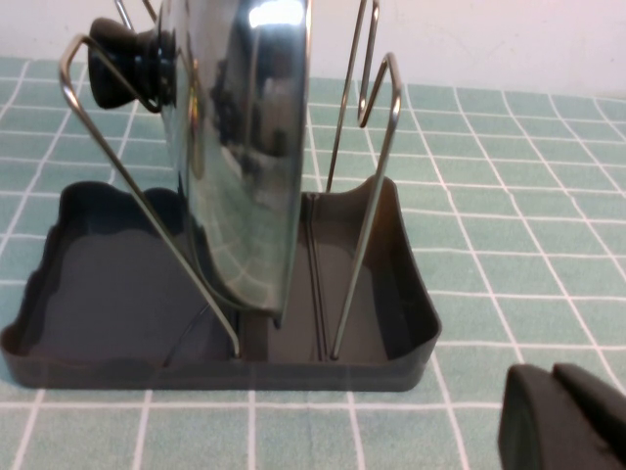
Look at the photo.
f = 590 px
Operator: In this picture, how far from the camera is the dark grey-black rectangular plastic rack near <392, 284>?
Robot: 37.5 cm
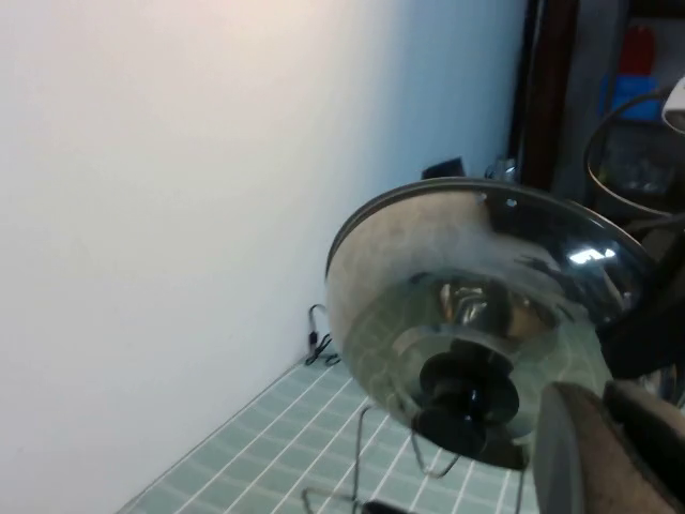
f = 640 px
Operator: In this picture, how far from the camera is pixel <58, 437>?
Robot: 57.9 cm
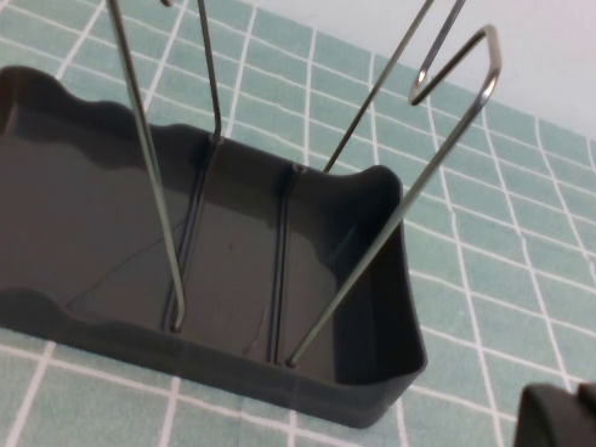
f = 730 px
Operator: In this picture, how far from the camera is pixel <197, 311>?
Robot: 32.9 cm
